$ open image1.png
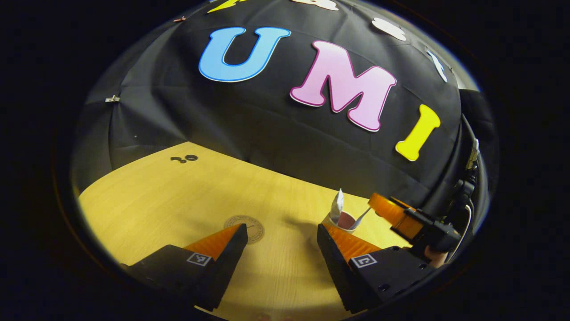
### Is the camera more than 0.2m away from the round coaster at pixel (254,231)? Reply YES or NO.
YES.

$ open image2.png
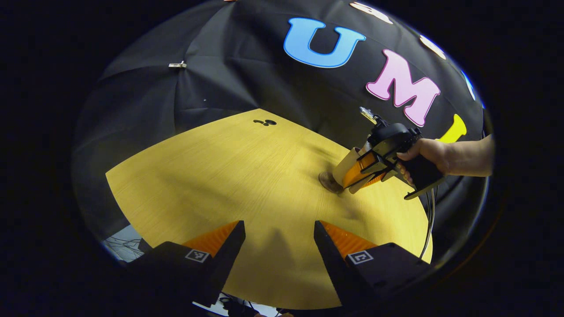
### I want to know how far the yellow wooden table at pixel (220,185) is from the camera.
Approx. 0.254m.

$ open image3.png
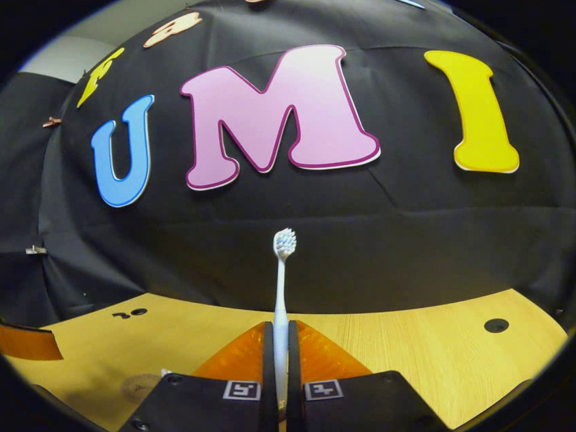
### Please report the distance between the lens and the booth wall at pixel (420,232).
Approx. 0.318m.

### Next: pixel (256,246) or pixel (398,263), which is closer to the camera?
Pixel (398,263).

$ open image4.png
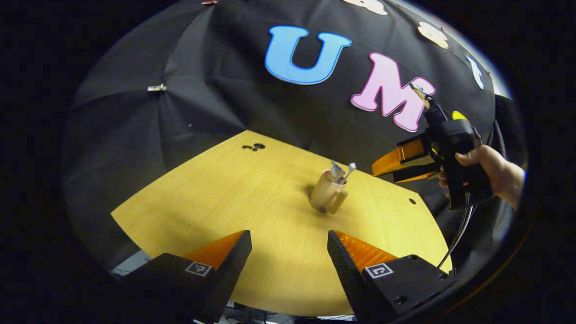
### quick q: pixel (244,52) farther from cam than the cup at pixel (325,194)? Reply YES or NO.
YES.

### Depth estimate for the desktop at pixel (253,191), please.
Approx. 0.424m.

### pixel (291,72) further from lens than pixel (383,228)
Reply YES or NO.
YES.

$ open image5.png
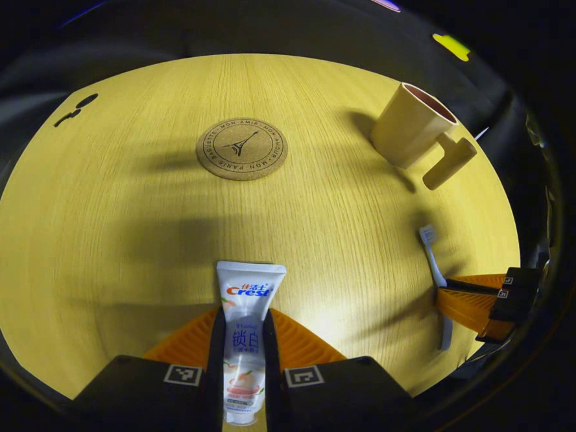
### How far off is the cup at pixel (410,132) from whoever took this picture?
Approx. 0.176m.

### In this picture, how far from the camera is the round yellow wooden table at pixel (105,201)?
Approx. 0.149m.

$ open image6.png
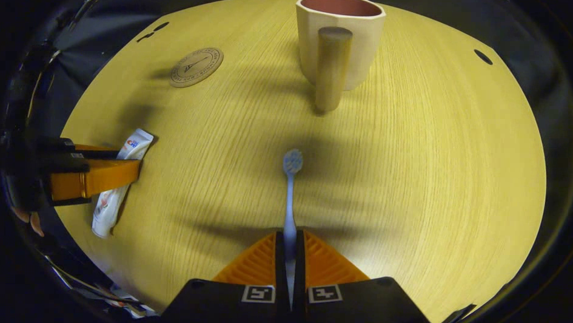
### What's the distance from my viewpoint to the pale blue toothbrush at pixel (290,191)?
Approx. 0.153m.

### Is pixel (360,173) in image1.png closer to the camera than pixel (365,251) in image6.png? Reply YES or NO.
NO.

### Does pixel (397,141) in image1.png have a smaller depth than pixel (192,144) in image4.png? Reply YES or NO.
YES.

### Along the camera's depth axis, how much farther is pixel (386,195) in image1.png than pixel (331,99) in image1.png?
Approx. 0.191m.

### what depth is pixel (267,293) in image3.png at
Approx. 0.436m.

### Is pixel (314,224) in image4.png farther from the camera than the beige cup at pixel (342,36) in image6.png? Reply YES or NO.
YES.

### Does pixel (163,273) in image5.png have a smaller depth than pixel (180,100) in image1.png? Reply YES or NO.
YES.

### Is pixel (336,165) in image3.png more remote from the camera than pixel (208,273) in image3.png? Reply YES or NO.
NO.

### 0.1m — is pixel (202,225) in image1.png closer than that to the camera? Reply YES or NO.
NO.

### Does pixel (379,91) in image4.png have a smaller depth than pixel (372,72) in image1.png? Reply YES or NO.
NO.

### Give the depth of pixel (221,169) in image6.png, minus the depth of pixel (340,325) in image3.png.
-0.181m.

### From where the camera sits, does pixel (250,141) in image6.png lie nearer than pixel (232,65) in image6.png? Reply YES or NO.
YES.

